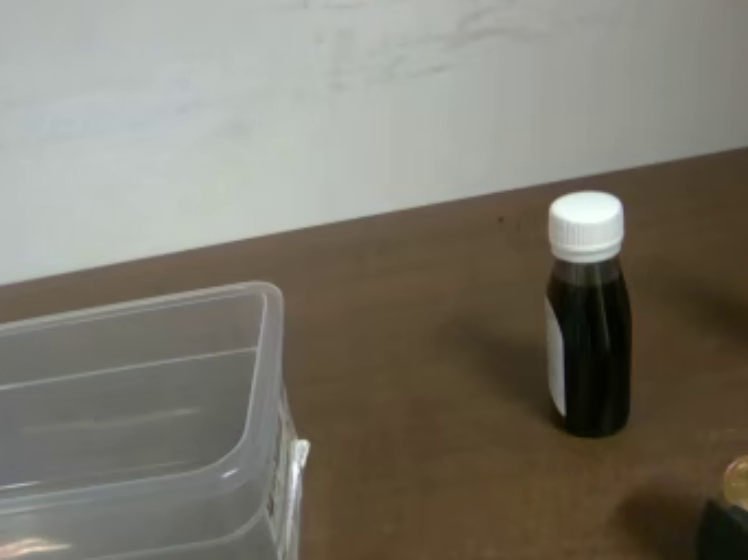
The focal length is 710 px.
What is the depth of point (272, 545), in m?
0.258
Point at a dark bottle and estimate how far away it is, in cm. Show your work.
Pixel: (589, 298)
Edges: (547, 315), (630, 315)
Apparent size = 630 - 547 = 83 px
Real size ≈ 3.5 cm
Distance from the camera = focal length * real size / apparent size = 710 * 3.5 / 83 = 29.9 cm
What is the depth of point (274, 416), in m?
0.256
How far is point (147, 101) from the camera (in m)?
0.592
